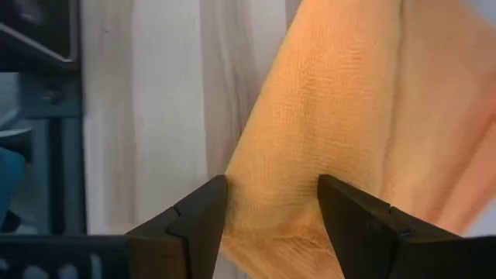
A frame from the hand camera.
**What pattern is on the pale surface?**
Streaky wood grain

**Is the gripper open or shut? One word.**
Open

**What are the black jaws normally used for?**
Gripping objects

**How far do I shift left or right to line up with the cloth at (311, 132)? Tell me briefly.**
That's 0.7 in right.

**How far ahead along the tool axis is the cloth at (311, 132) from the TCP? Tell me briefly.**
The cloth at (311, 132): 0.7 in.

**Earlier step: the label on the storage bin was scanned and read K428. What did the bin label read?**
The bin label read K428.

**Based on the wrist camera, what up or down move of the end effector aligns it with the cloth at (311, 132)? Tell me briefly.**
Should be 0.7 in up.

